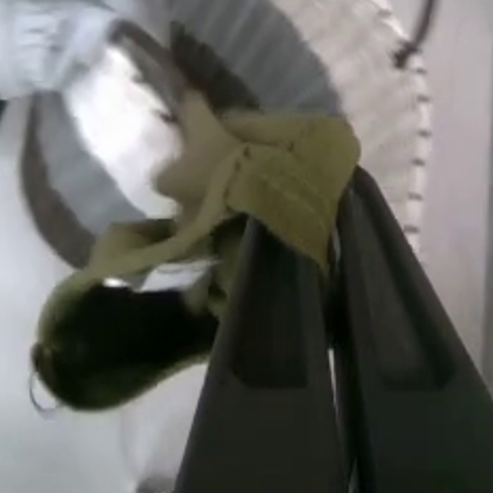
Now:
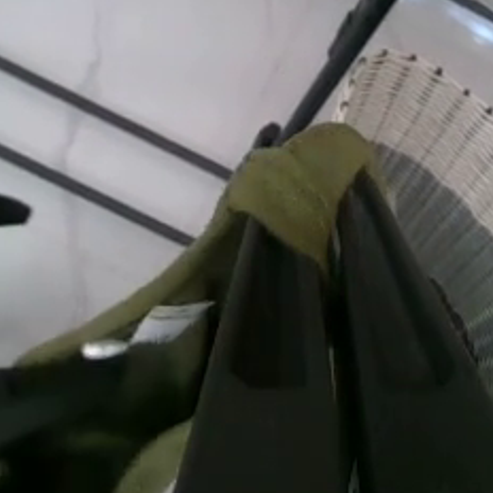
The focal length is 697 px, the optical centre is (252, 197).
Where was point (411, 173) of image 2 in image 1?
out of view
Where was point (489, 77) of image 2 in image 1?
out of view
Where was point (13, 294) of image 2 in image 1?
out of view
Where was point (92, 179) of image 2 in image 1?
out of view
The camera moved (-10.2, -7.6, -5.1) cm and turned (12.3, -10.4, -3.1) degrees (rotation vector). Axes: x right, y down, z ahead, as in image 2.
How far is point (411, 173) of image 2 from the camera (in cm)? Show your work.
Match in image 1: out of view, so can't triangulate
Estimated depth ~ 93.1 cm
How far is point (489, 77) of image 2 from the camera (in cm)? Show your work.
Match in image 1: out of view, so can't triangulate
Estimated depth ~ 147.1 cm
